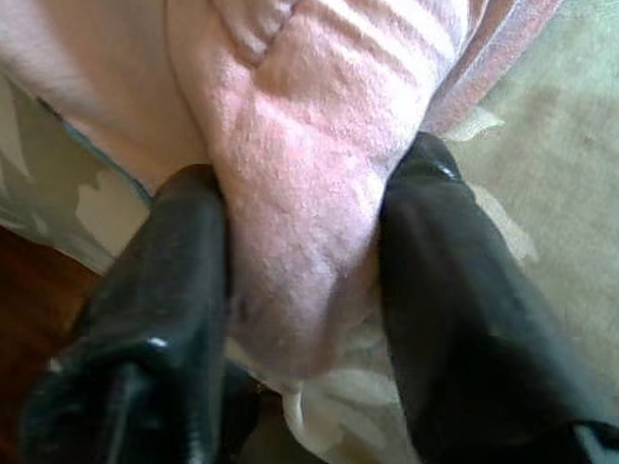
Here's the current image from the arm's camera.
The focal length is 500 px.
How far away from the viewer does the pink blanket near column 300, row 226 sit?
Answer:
Estimated at 2.8 inches.
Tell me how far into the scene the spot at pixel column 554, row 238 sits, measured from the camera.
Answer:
It's about 3.6 inches away.
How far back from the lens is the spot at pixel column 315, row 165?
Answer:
Around 2.8 inches.
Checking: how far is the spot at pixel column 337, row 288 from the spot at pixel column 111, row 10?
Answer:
They're about 2.6 inches apart.
